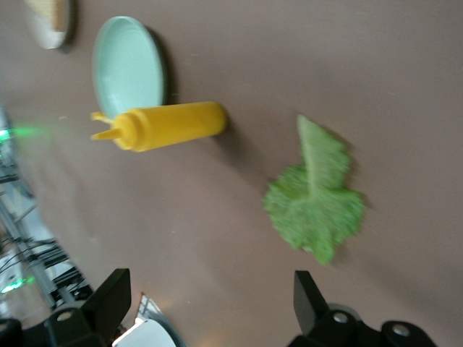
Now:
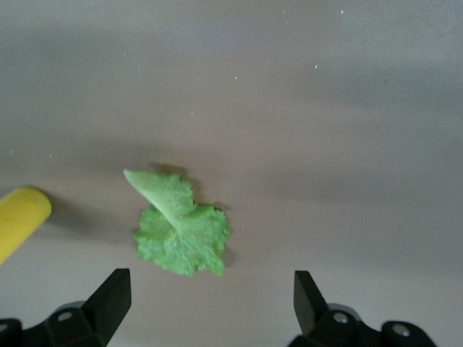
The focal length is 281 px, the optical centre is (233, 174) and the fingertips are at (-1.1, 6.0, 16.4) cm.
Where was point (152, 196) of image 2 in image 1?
[309, 150]
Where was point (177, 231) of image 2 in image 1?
[309, 198]
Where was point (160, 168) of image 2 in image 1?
[330, 132]
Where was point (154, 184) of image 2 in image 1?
[316, 141]
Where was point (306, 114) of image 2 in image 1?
out of view
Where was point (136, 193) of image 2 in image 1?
[294, 144]
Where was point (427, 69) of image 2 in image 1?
out of view
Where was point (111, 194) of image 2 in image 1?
[272, 137]
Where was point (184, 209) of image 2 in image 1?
[328, 181]
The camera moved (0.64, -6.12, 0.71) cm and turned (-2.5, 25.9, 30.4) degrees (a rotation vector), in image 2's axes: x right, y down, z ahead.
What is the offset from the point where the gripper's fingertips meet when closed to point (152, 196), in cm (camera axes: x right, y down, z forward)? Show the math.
Same point in image 1: (309, 150)
Lens distortion: small
With the camera's turn undone = (309, 150) rotated by (2.5, -25.9, -30.4) degrees = (160, 136)
Shift in y = 136 - 196 = -60 px
Pixels from centre = 136 - 174 = -38 px
Depth = (focal length * move down - pixels from centre * move ahead) / shift = (281 * (-6.12) - (-38) * 0.71) / (-60) = (-1719.72 - (-26.98)) / (-60) = -1692.74 / (-60) = 28.2 cm
Right of the camera = (x - centre x) * depth / focal length = (152 - 233) * 28.2 / 281 = -8.1 cm
Down from the camera = (y - centre y) * depth / focal length = (196 - 174) * 28.2 / 281 = 2.2 cm
From the fingertips = (right, down, depth) - fingertips = (-8.1, 2.2, 28.2) - (-1.1, 6.0, 16.4) = (-7.0, -3.8, 11.8) cm
Between the fingers? no
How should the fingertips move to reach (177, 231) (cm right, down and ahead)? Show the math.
Same point in image 1: (309, 198)
Lens distortion: small
With the camera's turn undone = (309, 198) rotated by (2.5, -25.9, -30.4) degrees = (184, 178)
Shift in y = 178 - 231 = -53 px
Pixels from centre = 178 - 174 = 4 px
Depth = (focal length * move down - pixels from centre * move ahead) / shift = (281 * (-6.12) - 4 * 0.71) / (-53) = (-1719.72 - 2.84) / (-53) = -1722.56 / (-53) = 32.5 cm
Right of the camera = (x - centre x) * depth / focal length = (177 - 233) * 32.5 / 281 = -6.5 cm
Down from the camera = (y - centre y) * depth / focal length = (231 - 174) * 32.5 / 281 = 6.6 cm
From the fingertips = (right, down, depth) - fingertips = (-6.5, 6.6, 32.5) - (-1.1, 6.0, 16.4) = (-5.4, 0.6, 16.1) cm
Between the fingers? no
